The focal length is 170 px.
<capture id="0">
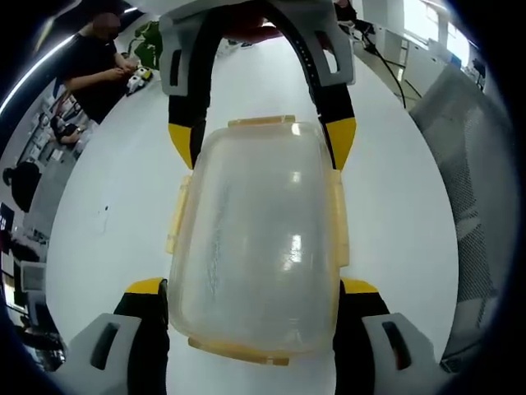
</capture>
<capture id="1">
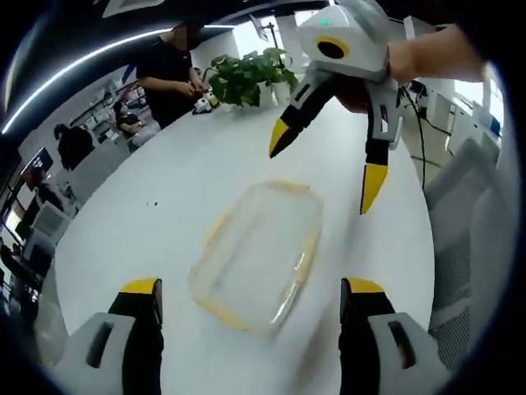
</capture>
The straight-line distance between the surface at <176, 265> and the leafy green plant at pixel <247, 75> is 653 millimetres.
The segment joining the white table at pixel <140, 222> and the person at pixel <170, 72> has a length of 1130 millimetres.
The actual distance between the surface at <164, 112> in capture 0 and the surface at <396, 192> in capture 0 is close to 495 millimetres.
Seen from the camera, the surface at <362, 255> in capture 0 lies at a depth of 140 millimetres.
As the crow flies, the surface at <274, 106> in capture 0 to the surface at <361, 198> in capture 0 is 200 millimetres.
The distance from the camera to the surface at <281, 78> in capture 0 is 309 millimetres.
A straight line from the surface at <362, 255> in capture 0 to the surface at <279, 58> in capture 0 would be 514 millimetres long.
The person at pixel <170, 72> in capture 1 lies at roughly 864 millimetres from the camera.
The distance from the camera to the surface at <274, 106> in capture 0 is 261 millimetres.
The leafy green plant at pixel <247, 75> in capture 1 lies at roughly 541 millimetres from the camera.
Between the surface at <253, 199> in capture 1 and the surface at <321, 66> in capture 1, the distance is 249 millimetres.
